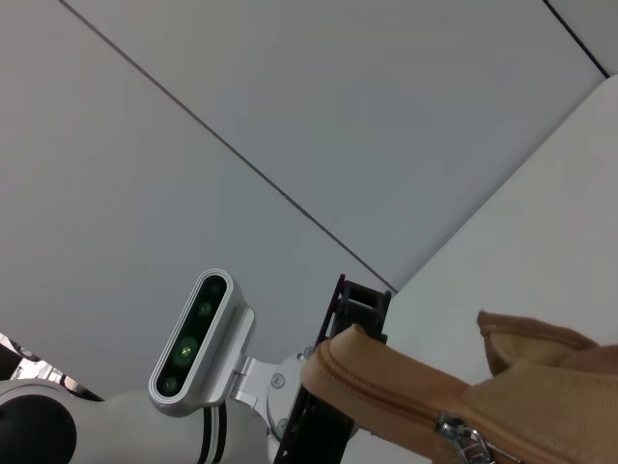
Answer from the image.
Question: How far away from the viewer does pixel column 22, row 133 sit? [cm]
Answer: 75.3

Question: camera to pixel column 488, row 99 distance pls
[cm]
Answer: 82.2

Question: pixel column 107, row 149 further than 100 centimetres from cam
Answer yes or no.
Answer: no

